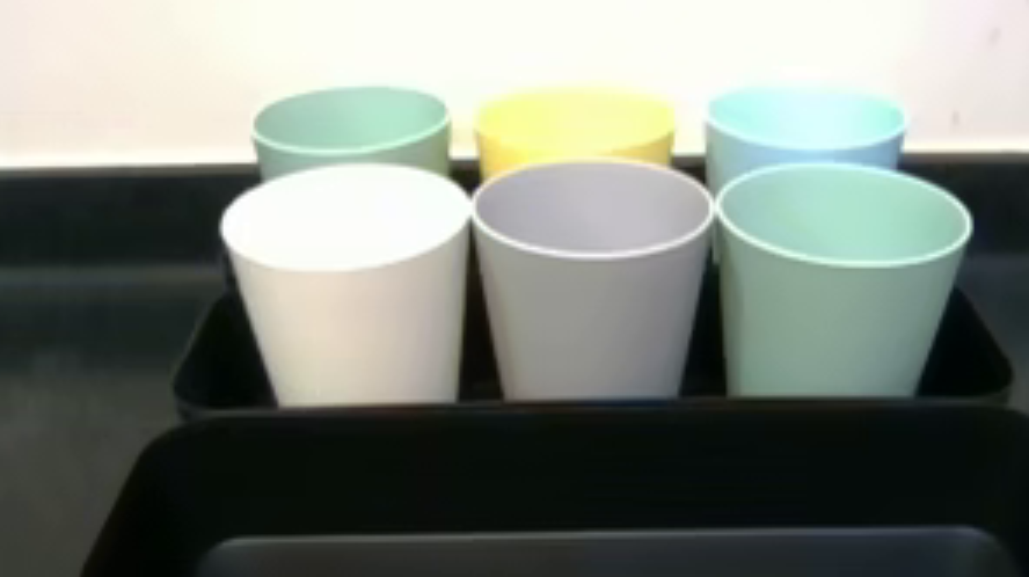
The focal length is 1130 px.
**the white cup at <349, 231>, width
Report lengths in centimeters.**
7.3

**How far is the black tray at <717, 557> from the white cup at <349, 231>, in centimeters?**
17.2

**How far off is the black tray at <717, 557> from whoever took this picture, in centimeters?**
37.1

